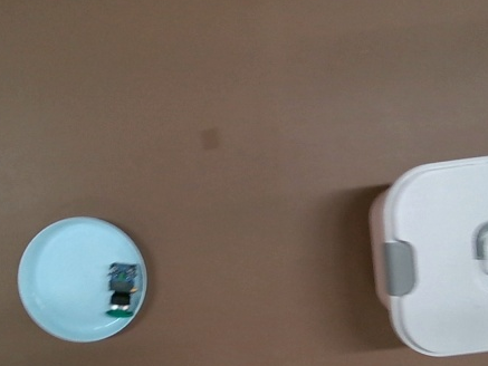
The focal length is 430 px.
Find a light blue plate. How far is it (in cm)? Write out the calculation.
Location: (65, 292)
Endpoints: (18, 280), (146, 280)
Apparent size = 146 - 18 = 128 px
True size ≈ 18.9 cm
Depth = focal length * true size / apparent size = 430 * 18.9 / 128 = 63.5 cm
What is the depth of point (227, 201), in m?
0.653
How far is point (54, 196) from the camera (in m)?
0.641
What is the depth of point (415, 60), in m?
0.648
